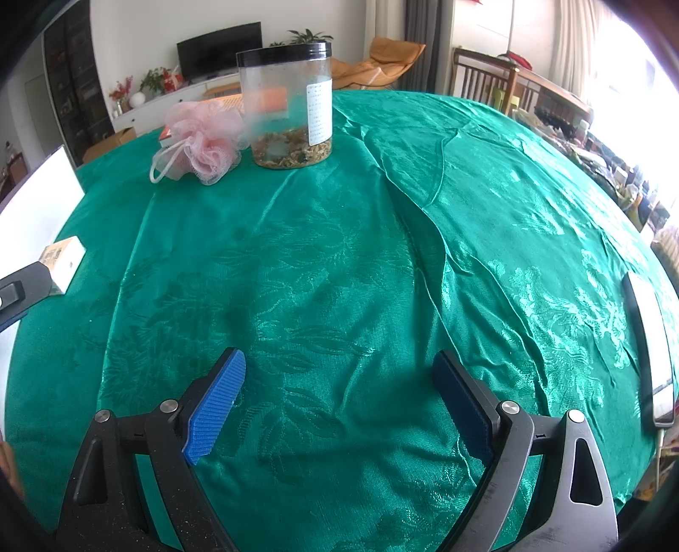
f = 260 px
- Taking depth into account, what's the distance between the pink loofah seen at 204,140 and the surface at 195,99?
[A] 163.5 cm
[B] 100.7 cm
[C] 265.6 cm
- [C]
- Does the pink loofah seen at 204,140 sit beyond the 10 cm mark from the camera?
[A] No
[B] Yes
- [B]
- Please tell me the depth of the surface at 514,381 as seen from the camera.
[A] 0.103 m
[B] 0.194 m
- [A]
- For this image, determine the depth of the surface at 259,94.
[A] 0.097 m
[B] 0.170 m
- [B]
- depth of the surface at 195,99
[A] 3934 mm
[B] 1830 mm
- [B]
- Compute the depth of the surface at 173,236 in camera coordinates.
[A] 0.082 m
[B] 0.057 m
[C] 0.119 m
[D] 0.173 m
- [D]
